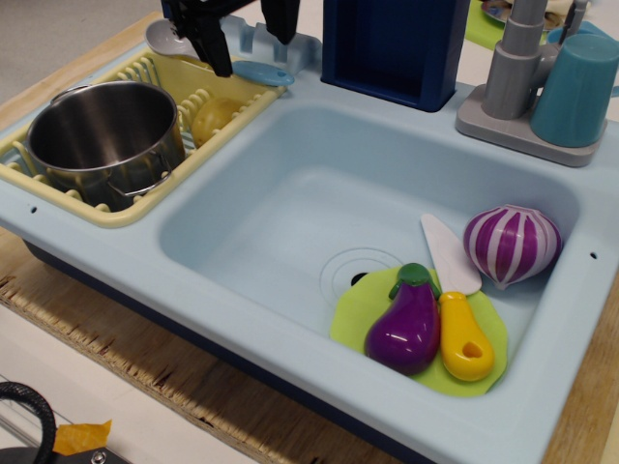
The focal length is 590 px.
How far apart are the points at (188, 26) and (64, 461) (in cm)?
25.1
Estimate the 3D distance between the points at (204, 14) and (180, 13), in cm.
1.5
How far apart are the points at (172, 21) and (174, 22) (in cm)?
0.2
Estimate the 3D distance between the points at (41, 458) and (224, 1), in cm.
27.3
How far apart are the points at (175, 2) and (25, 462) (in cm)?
25.6
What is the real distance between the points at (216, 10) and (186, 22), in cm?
2.2
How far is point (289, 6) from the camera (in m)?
0.39
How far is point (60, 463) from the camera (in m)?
0.25
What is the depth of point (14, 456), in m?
0.26
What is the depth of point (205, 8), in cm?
36.1
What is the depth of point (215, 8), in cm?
36.4
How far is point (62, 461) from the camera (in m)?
0.25
